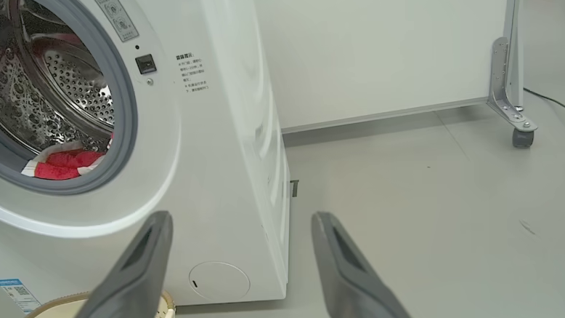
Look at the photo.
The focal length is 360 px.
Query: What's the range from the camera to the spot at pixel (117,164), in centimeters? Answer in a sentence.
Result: The spot at pixel (117,164) sits 47.1 centimeters from the camera.
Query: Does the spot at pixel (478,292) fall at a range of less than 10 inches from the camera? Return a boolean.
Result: false
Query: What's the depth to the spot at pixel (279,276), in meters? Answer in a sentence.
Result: The spot at pixel (279,276) appears at a camera distance of 0.552 meters.
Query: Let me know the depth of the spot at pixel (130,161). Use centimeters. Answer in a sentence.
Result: The depth of the spot at pixel (130,161) is 47.3 centimeters.
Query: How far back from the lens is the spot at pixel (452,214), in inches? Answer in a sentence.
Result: The spot at pixel (452,214) lies at roughly 28.3 inches from the camera.
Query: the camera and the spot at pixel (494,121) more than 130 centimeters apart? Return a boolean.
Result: false
